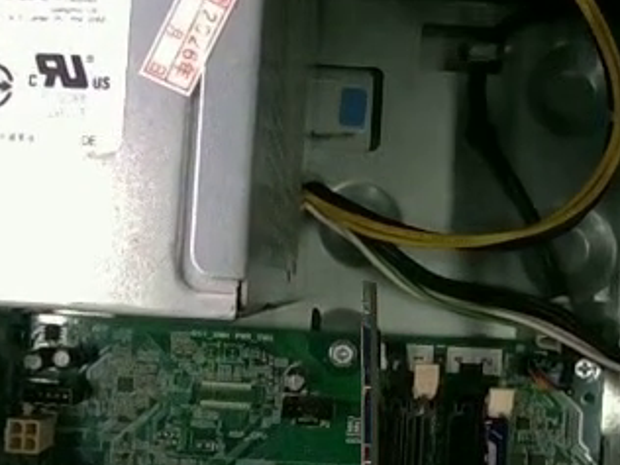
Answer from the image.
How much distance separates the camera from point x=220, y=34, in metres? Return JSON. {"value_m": 0.096}
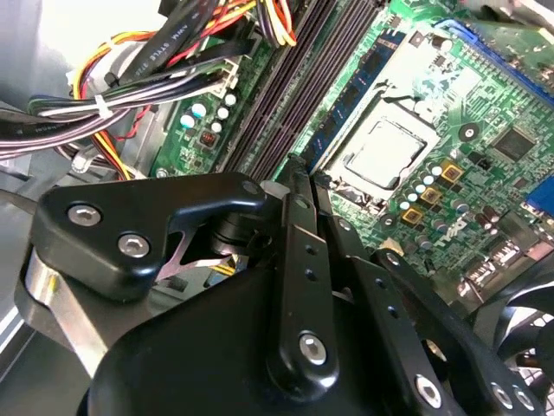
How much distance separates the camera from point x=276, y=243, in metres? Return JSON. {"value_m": 0.097}
